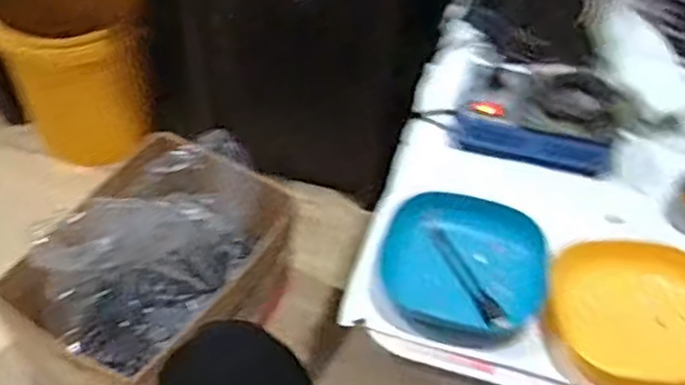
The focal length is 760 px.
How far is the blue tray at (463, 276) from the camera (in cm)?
66.1
